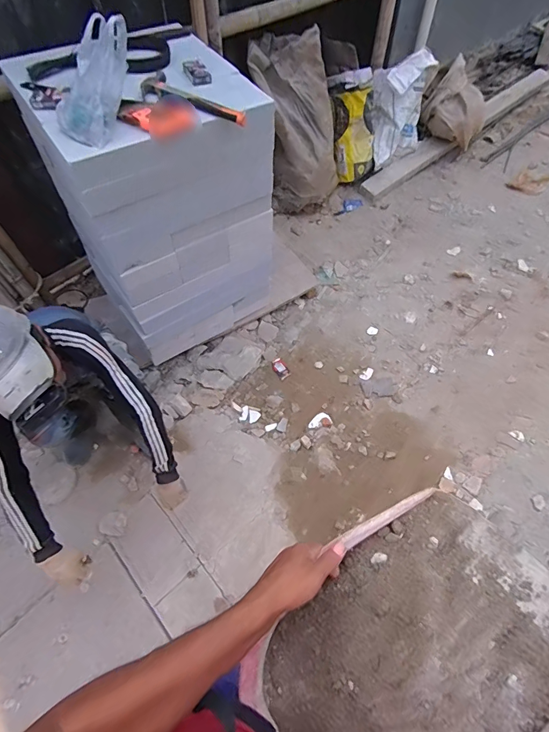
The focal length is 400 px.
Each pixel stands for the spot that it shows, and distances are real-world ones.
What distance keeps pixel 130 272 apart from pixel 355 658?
1.250m

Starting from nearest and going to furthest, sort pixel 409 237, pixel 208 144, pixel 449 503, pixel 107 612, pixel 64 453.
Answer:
pixel 449 503 < pixel 208 144 < pixel 107 612 < pixel 64 453 < pixel 409 237

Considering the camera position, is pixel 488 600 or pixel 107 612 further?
pixel 107 612

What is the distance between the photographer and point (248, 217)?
148.6 centimetres

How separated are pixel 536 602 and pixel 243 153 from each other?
1330 mm

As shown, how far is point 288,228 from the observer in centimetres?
235.7

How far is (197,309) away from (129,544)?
936 mm

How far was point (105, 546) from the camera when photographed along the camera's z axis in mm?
1445

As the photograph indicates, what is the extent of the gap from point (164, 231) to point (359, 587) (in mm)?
1181

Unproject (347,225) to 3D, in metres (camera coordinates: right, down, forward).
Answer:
(0.450, -0.861, 2.433)

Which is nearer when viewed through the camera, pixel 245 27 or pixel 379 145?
pixel 245 27

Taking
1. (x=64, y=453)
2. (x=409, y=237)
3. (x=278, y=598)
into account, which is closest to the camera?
(x=278, y=598)

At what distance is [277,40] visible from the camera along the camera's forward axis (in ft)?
6.631

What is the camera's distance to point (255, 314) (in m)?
1.958

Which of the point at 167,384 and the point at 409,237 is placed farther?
the point at 409,237

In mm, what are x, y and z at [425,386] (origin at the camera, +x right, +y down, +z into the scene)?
(694, 92, 1811)

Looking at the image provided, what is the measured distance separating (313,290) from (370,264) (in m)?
0.425

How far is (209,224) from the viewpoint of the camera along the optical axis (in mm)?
1410

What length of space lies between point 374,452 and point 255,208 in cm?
107.4

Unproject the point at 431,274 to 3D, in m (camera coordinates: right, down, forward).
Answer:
(0.874, -0.511, 2.207)

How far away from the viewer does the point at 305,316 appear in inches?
80.32

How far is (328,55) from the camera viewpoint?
2.139 m

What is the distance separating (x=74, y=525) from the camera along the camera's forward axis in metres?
1.471
